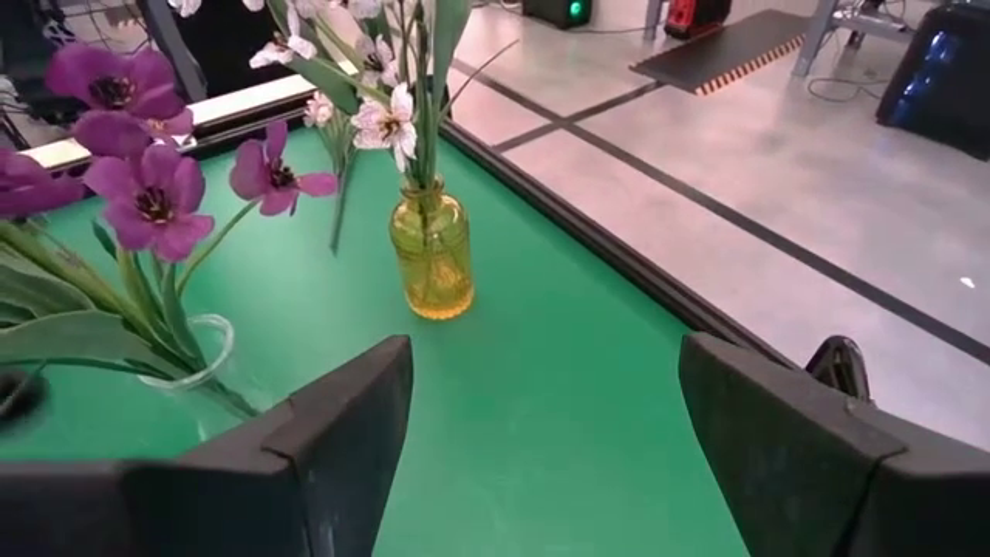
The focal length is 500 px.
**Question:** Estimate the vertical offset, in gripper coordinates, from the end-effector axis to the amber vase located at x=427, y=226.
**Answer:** down 4.9 cm

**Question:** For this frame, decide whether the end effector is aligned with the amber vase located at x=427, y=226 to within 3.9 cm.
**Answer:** no

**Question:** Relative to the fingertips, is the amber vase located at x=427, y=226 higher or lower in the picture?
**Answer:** higher

